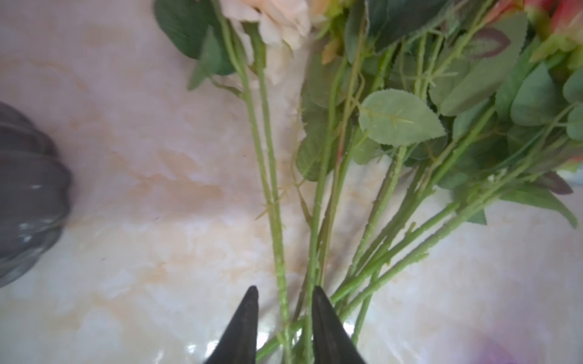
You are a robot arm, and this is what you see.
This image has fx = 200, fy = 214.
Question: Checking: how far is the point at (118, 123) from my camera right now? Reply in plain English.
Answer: The point at (118, 123) is at a depth of 5.4 inches.

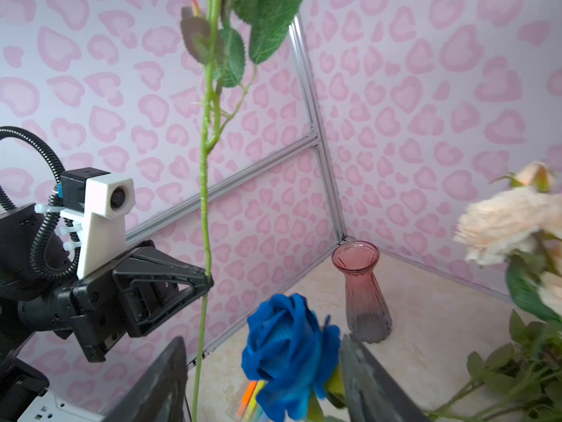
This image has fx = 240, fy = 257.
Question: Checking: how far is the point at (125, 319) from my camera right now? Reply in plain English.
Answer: The point at (125, 319) is at a depth of 8.1 inches.

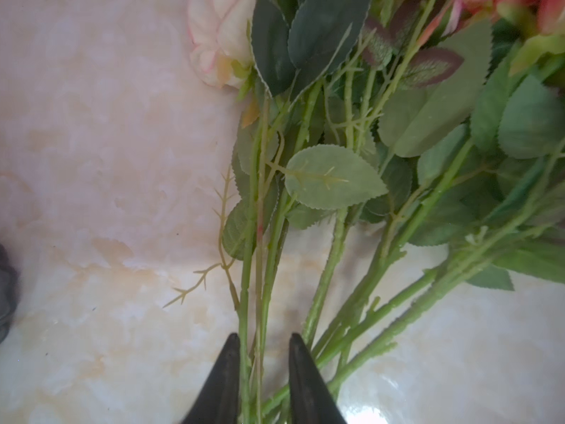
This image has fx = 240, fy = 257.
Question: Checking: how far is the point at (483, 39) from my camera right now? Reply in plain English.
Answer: The point at (483, 39) is at a depth of 5.1 inches.

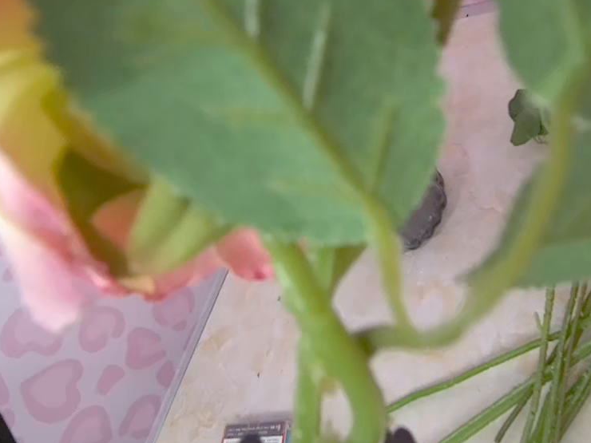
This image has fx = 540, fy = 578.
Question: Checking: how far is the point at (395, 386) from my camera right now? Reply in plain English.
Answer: The point at (395, 386) is at a depth of 19.4 inches.

